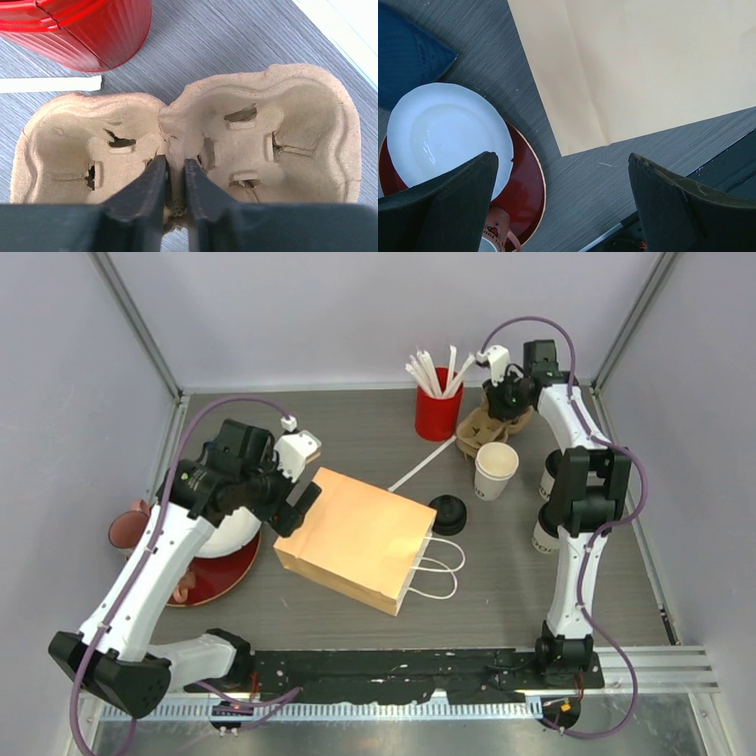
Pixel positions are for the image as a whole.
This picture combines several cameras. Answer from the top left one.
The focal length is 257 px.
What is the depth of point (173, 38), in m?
0.230
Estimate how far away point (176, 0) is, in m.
0.226
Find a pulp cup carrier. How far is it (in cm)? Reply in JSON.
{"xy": [282, 127], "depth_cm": 16.8}
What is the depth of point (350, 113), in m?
0.139
